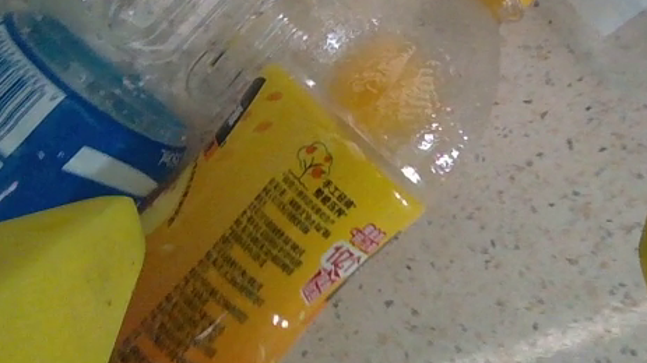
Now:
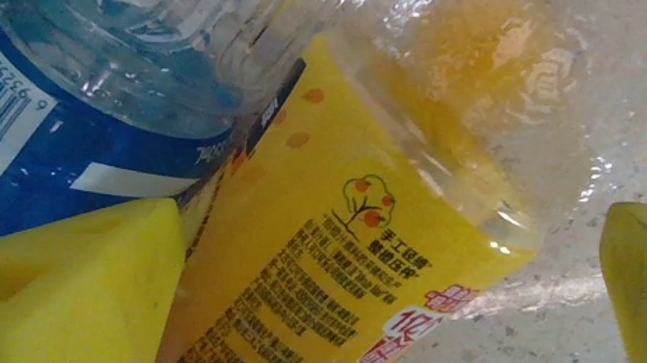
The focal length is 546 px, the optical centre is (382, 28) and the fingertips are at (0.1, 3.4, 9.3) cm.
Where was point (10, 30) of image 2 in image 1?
[33, 44]
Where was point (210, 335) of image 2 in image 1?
[192, 273]
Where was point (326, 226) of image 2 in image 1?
[284, 181]
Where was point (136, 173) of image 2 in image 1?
[115, 159]
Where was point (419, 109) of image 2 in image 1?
[345, 105]
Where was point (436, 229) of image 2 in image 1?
[359, 178]
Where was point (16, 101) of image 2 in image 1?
[33, 94]
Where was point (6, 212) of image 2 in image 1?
[8, 186]
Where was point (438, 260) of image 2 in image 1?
[360, 202]
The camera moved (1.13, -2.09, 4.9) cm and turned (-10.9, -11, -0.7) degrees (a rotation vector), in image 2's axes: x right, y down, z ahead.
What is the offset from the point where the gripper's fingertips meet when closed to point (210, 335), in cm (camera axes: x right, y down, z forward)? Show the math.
In image 1: (192, 273)
Lens distortion: small
With the camera's turn undone = (192, 273) rotated by (10.9, 11, 0.7) degrees = (309, 147)
Parallax in y = 147 - 335 = -188 px
Pixels from centre = 147 - 28 = 119 px
Depth = (focal length * move down - pixels from centre * move ahead) / parallax = (546 * (-2.09) - 119 * 4.9) / (-188) = (-1141.14 - 583.1) / (-188) = -1724.24 / (-188) = 9.2 cm
Right of the camera = (x - centre x) * depth / focal length = (210 - 382) * 9.2 / 546 = -2.9 cm
Down from the camera = (y - centre y) * depth / focal length = (335 - 28) * 9.2 / 546 = 5.2 cm
From the fingertips = (right, down, depth) - fingertips = (-2.9, 5.2, 9.2) - (0.1, 3.4, 9.3) = (-3.0, 1.8, -0.1) cm
Between the fingers? maybe
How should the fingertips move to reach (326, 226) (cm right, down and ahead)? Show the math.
In image 1: (284, 181)
Lens distortion: small
With the camera's turn undone = (284, 181) rotated by (10.9, 11, 0.7) degrees = (390, 71)
Parallax in y = 71 - 226 = -155 px
Pixels from centre = 71 - 28 = 43 px
Depth = (focal length * move down - pixels from centre * move ahead) / parallax = (546 * (-2.09) - 43 * 4.9) / (-155) = (-1141.14 - 210.7) / (-155) = -1351.84 / (-155) = 8.7 cm
Right of the camera = (x - centre x) * depth / focal length = (326 - 382) * 8.7 / 546 = -0.9 cm
Down from the camera = (y - centre y) * depth / focal length = (226 - 28) * 8.7 / 546 = 3.2 cm
From the fingertips = (right, down, depth) - fingertips = (-0.9, 3.2, 8.7) - (0.1, 3.4, 9.3) = (-1.0, -0.2, -0.6) cm
Between the fingers? yes
